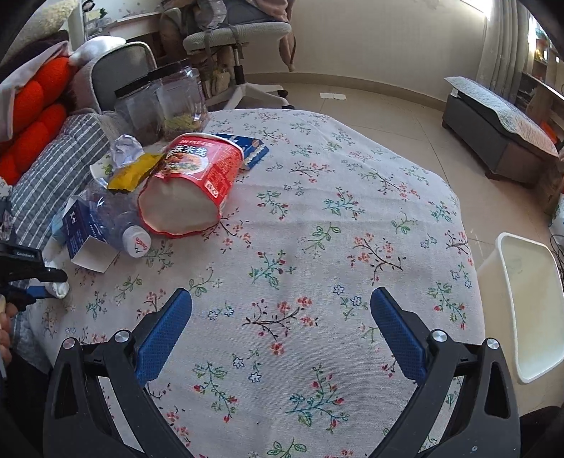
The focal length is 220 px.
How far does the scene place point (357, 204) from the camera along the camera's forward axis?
0.780 ft

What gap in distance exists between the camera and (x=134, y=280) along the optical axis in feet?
0.642

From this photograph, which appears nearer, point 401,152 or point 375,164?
point 375,164

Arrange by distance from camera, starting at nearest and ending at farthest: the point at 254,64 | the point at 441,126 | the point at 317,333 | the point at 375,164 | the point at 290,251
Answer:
the point at 317,333 → the point at 290,251 → the point at 375,164 → the point at 441,126 → the point at 254,64

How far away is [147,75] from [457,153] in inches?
49.12

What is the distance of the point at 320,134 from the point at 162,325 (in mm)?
365

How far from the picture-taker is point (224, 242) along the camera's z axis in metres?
0.220

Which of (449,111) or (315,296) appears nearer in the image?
(315,296)

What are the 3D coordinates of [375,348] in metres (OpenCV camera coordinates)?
(0.071, 0.092, 0.140)

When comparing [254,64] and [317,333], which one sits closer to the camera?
[317,333]

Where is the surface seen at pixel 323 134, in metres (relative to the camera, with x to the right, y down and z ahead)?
(0.073, -0.165, 0.357)

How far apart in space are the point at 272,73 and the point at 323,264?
1.779 metres

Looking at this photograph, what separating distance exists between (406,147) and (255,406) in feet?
3.311

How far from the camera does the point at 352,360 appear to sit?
0.137m

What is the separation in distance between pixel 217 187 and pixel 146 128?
0.340 meters

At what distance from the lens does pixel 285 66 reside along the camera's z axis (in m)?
1.384

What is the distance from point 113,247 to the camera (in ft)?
0.695

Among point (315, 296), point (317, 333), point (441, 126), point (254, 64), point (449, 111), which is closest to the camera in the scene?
point (317, 333)

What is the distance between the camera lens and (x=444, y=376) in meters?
0.041

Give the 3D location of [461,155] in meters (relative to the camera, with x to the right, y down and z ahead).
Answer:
(0.905, -0.373, 0.786)

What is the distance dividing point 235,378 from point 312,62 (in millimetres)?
1825

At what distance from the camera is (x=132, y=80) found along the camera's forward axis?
36.2 cm

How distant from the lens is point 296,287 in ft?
0.601
